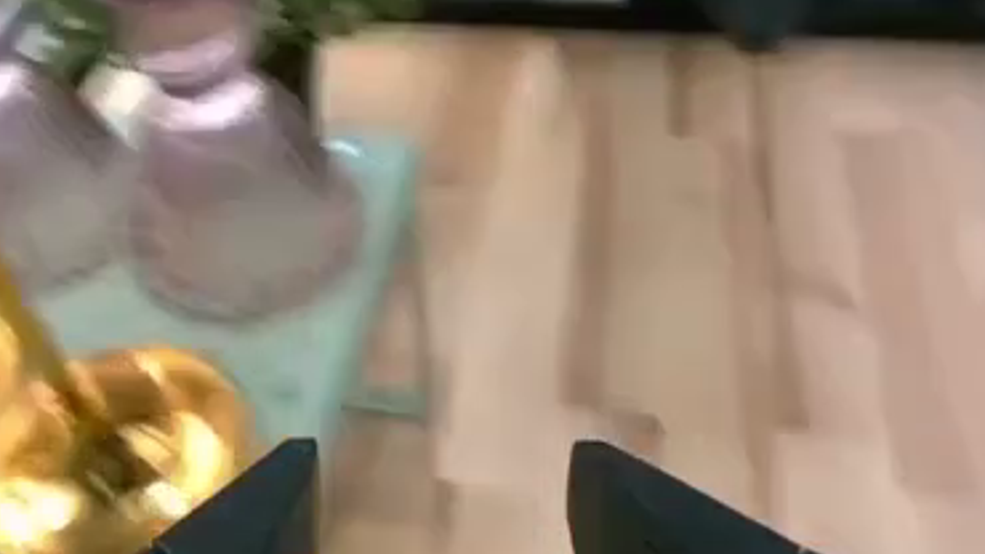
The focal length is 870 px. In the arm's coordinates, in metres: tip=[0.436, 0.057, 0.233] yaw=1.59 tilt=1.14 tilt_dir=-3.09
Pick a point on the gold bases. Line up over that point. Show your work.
Gold bases: pixel (83, 464)
Spot straight below the gripper: below the image
Error right in the image ≈ -0.082 m
Error up in the image ≈ 0.053 m
Image right, in the arm's axes = (cos(yaw), sin(yaw)) = (cos(1.59), sin(1.59)) = (-0.019, 1.000)
Image up, in the arm's axes = (-sin(yaw), cos(yaw)) = (-1.000, -0.019)
Move = error right × image right + error up × image up = -0.082 × (-0.019, 1.000) + 0.053 × (-1.000, -0.019) = (-0.051, -0.083) m
Goal = tip + move = (0.436, 0.057) + (-0.051, -0.083) = (0.385, -0.026) m
Length of the move = √((-0.051)² + (-0.083)²) = 0.097 m
Already lined up (within 0.02 m)? 0.097 ≥ 0.02, so no
